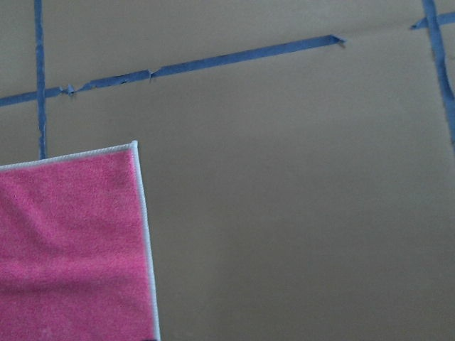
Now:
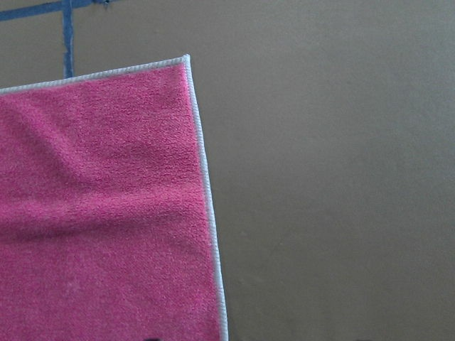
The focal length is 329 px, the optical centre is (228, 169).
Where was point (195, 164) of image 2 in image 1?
[139, 236]
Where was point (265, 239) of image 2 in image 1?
[194, 301]
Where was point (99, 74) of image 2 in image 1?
[65, 157]
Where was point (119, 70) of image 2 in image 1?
[81, 154]
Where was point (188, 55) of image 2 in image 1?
[135, 142]
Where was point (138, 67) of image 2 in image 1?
[95, 151]
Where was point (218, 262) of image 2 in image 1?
[157, 319]
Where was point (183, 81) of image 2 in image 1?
[130, 165]
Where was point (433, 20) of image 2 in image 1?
[343, 110]
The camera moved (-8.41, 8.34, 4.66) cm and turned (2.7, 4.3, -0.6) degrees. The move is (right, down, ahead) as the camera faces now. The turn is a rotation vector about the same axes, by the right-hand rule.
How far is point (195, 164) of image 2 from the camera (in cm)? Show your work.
Same point in image 1: (139, 236)
Lens distortion: small
Corrected for the turn = (139, 236) rotated by (-2.7, -4.3, 0.6) degrees = (110, 253)
Shift in y = 253 − 164 = 89 px
Pixels from centre = 253 − 169 = 84 px
Depth = (focal length × move down − pixels from centre × move ahead) / shift = (329 × 8.34 − 84 × 4.66) / 89 = (2743.86 − 391.44) / 89 = 2352.42 / 89 = 26.4 cm
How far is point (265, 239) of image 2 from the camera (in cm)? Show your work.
Same point in image 1: (194, 301)
Lens distortion: small
Corrected for the turn = (194, 301) rotated by (-2.7, -4.3, 0.6) degrees = (166, 320)
Shift in x = 166 − 265 = -99 px
Pixels from centre = 166 − 228 = -62 px
Depth = (focal length × move right − pixels from centre × move ahead) / shift = (329 × (-8.41) − (-62) × 4.66) / (-99) = (-2766.89 − (-288.92)) / (-99) = -2477.97 / (-99) = 25.0 cm
